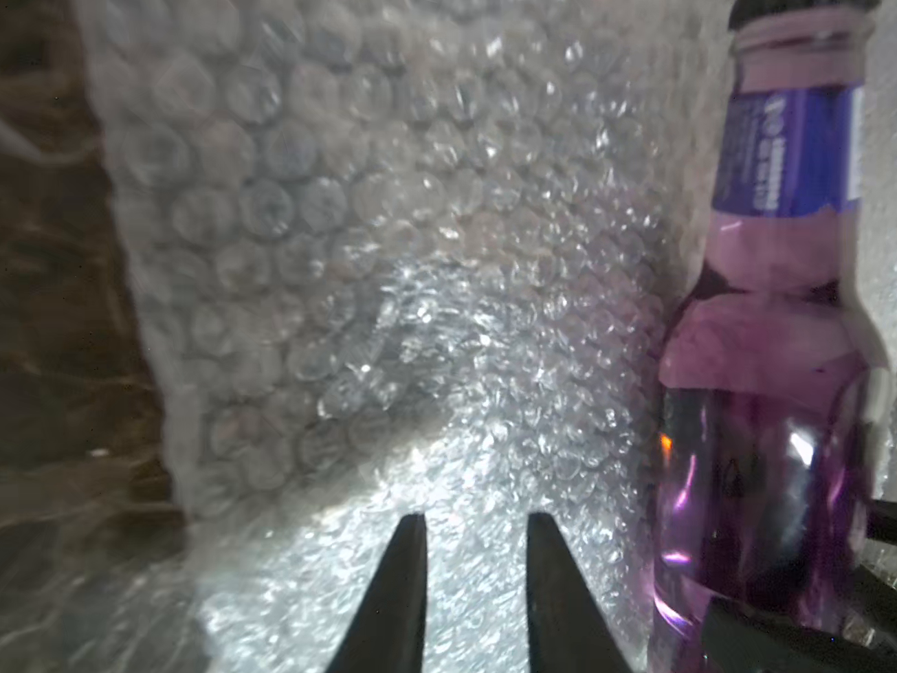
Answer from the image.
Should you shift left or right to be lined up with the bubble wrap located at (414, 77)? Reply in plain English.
In this image, the bubble wrap located at (414, 77) sits on the gripper's left.
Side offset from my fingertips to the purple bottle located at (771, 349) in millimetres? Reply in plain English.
Seen from the wrist camera, the purple bottle located at (771, 349) is offset from the fingertips by 71mm right.
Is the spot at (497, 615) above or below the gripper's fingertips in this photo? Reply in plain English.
In the photo, the spot at (497, 615) is below the gripper's fingertips.
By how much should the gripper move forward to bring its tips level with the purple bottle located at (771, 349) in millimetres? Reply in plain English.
Moving straight along its axis, the tool tip reaches the level of the purple bottle located at (771, 349) after 29mm.
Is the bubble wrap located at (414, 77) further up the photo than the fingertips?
Yes.
